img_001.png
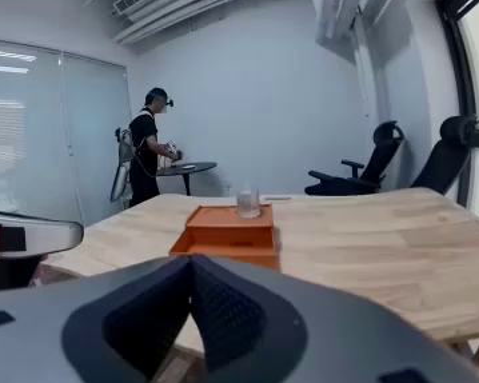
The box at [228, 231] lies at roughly 0.56 meters from the camera.
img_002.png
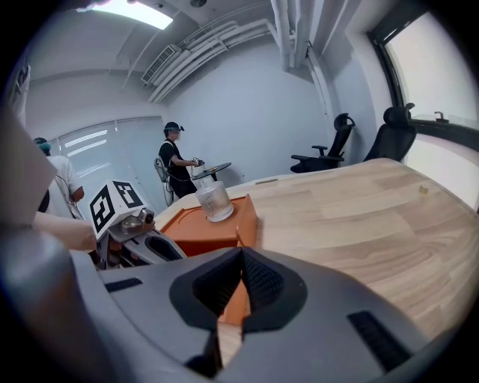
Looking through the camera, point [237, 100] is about 1.71 meters away.
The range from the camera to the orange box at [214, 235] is 0.21 meters.
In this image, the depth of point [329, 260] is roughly 0.14 meters.
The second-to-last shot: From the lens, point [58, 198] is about 1.67 meters away.
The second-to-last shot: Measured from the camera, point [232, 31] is 2.11 meters away.
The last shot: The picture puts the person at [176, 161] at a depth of 1.35 meters.
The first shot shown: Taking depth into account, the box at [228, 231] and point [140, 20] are 2.92 meters apart.
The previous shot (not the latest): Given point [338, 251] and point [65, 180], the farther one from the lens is point [65, 180].
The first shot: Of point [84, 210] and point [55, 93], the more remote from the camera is point [84, 210].
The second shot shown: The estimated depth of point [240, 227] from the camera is 0.19 meters.
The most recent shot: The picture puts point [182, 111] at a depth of 2.07 meters.
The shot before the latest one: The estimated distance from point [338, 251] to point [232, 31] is 2.72 meters.
